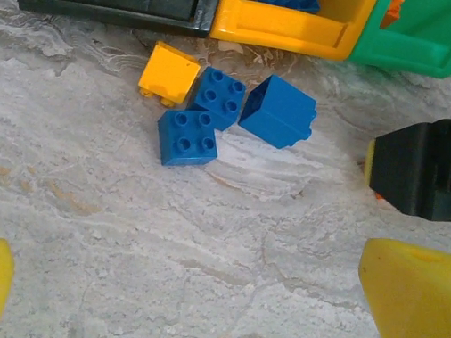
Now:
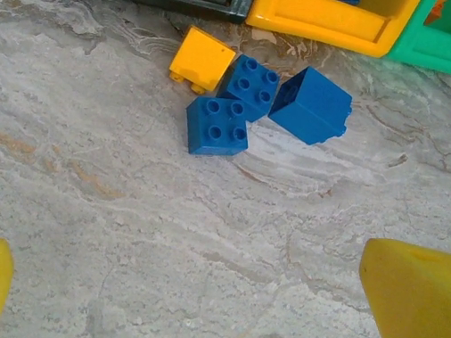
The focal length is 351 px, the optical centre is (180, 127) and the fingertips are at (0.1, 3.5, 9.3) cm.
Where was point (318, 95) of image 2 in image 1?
[283, 102]
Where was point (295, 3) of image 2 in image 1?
[256, 15]
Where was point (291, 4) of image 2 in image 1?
[252, 17]
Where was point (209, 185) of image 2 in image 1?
[182, 194]
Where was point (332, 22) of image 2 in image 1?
[294, 31]
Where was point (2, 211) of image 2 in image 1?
out of view
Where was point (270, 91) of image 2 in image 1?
[236, 100]
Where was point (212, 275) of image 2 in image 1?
[190, 281]
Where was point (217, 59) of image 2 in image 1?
[183, 73]
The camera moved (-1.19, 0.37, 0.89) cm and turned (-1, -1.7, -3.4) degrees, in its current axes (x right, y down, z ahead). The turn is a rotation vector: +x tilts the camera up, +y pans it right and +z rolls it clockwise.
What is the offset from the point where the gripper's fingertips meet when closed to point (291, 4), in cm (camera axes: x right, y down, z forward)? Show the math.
Match in image 1: (252, 17)
Lens distortion: small
Corrected for the turn = (252, 17) rotated by (1, 1.7, 3.4) degrees = (270, 14)
Shift in x = 270 - 291 = -21 px
Pixels from centre = 270 - 180 = 90 px
Depth = (focal length * move right - pixels from centre * move ahead) / shift = (351 * (-1.19) - 90 * 0.89) / (-21) = (-417.69 - 80.1) / (-21) = -497.79 / (-21) = 23.7 cm
Right of the camera = (x - centre x) * depth / focal length = (291 - 180) * 23.7 / 351 = 7.5 cm
Down from the camera = (y - centre y) * depth / focal length = (4 - 127) * 23.7 / 351 = -8.3 cm
Offset = (right, down, depth) - fingertips = (7.5, -8.3, 23.7) - (0.1, 3.5, 9.3) = (7.4, -11.8, 14.4) cm
Between the fingers? no
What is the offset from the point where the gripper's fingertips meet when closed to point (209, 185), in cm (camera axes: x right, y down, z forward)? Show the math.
Match in image 1: (182, 194)
Lens distortion: small
Corrected for the turn = (182, 194) rotated by (1, 1.7, 3.4) degrees = (189, 188)
Shift in x = 189 - 209 = -20 px
Pixels from centre = 189 - 180 = 9 px
Depth = (focal length * move right - pixels from centre * move ahead) / shift = (351 * (-1.19) - 9 * 0.89) / (-20) = (-417.69 - 8.01) / (-20) = -425.7 / (-20) = 21.3 cm
Right of the camera = (x - centre x) * depth / focal length = (209 - 180) * 21.3 / 351 = 1.8 cm
Down from the camera = (y - centre y) * depth / focal length = (185 - 127) * 21.3 / 351 = 3.5 cm
Offset = (right, down, depth) - fingertips = (1.8, 3.5, 21.3) - (0.1, 3.5, 9.3) = (1.7, 0.0, 12.0) cm
Between the fingers? no
